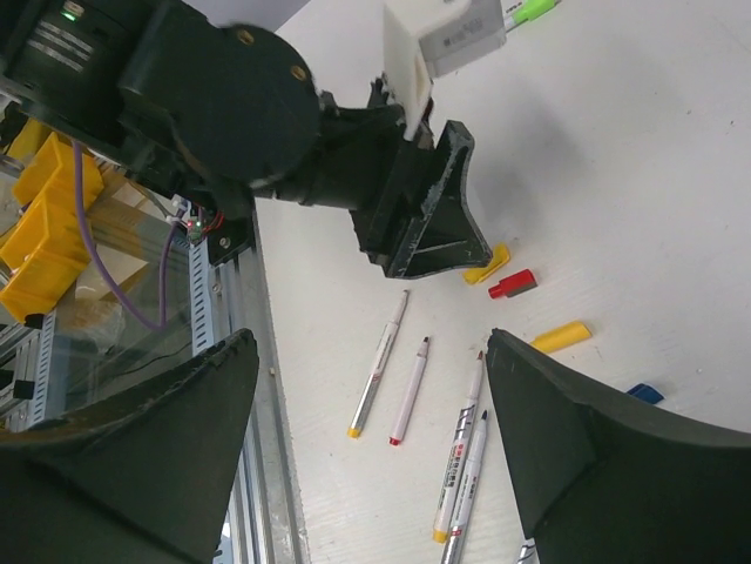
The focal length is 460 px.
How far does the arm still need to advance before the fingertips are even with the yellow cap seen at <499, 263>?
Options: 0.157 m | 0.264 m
0.157 m
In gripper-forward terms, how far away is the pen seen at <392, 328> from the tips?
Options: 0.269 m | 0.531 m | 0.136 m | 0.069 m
0.136 m
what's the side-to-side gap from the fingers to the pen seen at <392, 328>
right 0.014 m
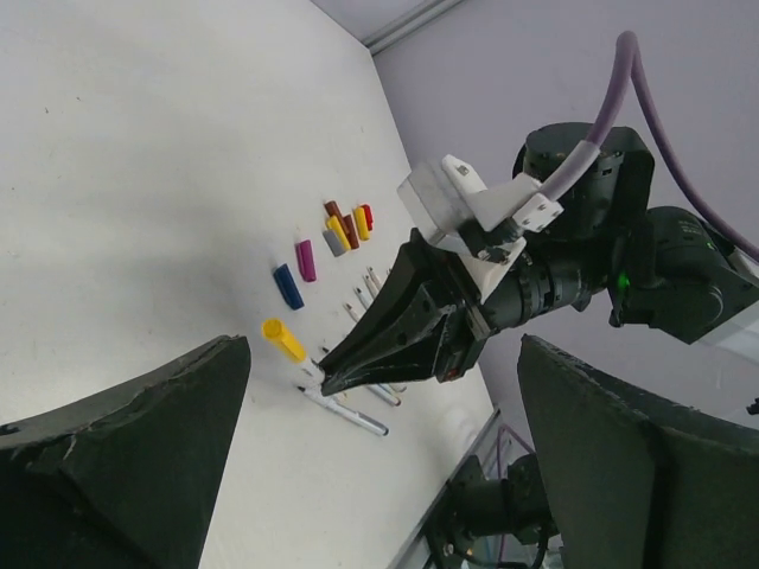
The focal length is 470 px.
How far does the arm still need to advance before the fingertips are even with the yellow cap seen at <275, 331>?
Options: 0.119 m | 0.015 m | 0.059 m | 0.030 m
0.059 m
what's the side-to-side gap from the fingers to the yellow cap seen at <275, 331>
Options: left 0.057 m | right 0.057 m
left 0.057 m
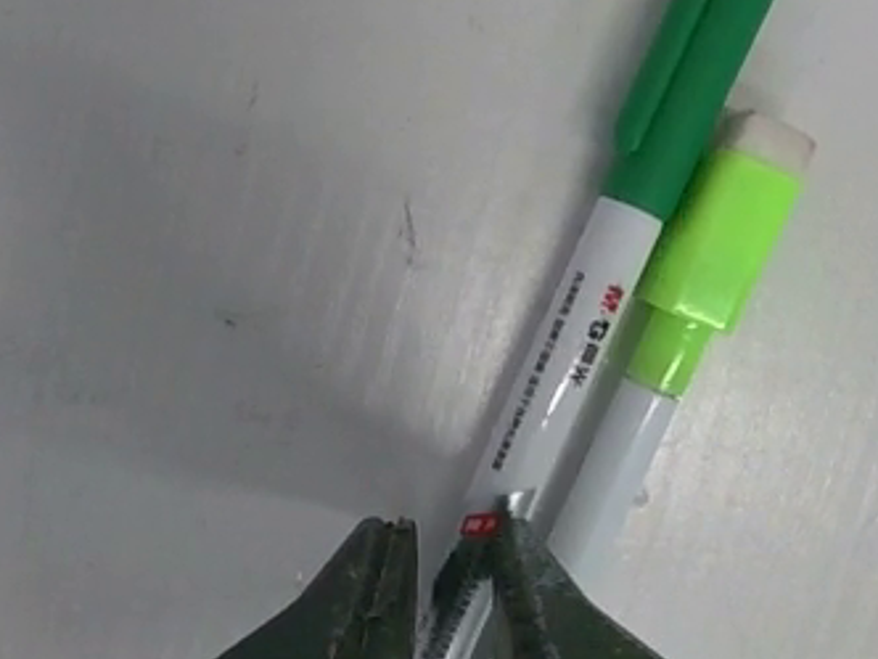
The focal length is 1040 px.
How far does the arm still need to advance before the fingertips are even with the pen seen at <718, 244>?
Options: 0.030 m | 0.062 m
0.030 m
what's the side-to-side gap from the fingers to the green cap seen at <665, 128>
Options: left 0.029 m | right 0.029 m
right 0.029 m
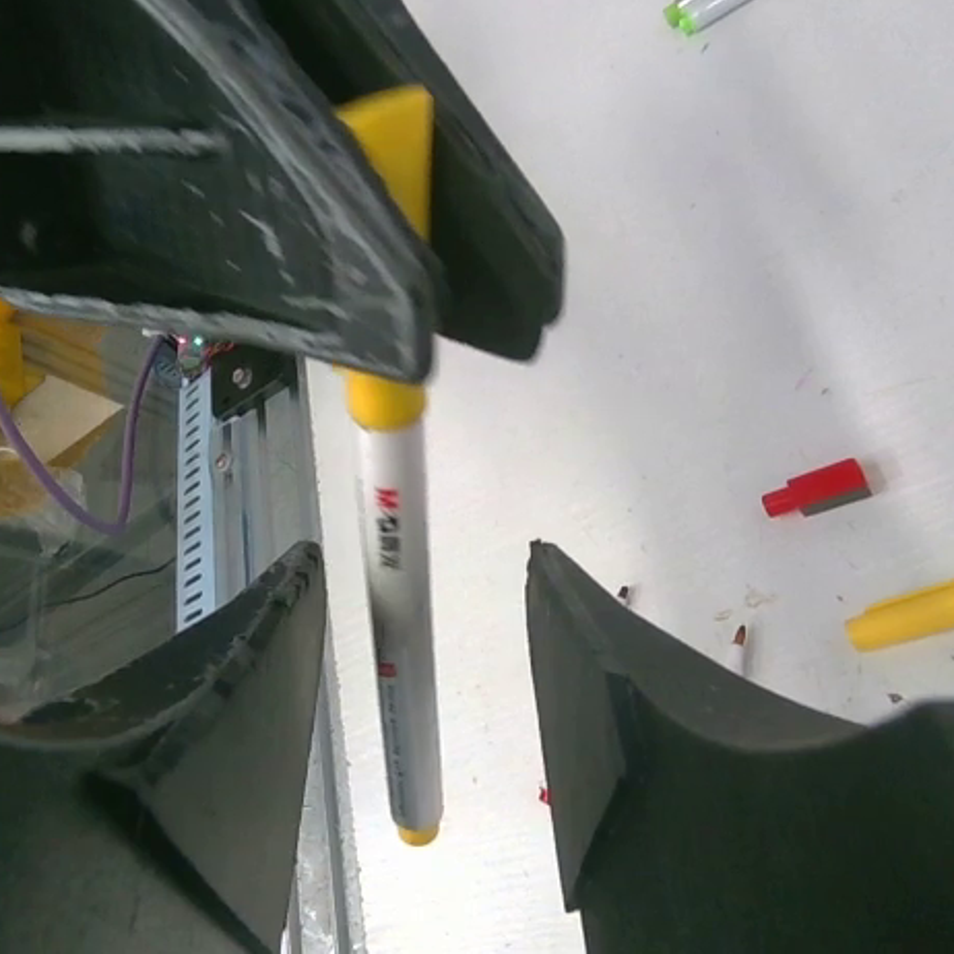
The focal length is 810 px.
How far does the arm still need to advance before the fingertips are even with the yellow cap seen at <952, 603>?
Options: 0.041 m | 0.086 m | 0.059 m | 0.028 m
0.041 m
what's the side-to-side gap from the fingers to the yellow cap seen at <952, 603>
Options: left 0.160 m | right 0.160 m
right 0.160 m
